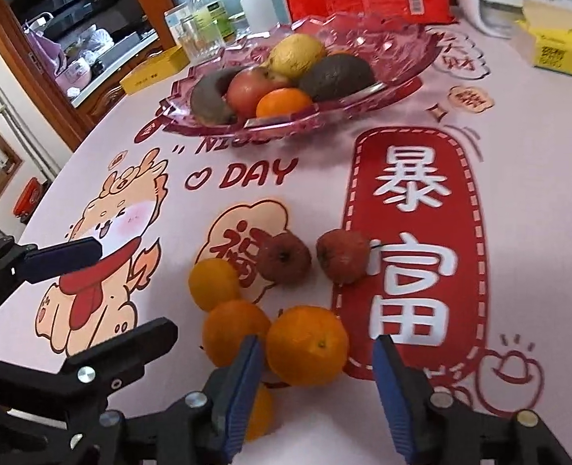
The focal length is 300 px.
Comparing pixel x=434, y=157 and pixel x=428, y=251, the smaller distance from the camera belongs to pixel x=428, y=251.
As the crow flies, pixel x=468, y=345 to pixel x=549, y=376 is 2.2in.
As far as I can tell, pixel x=154, y=243 is 10.0in from the camera.
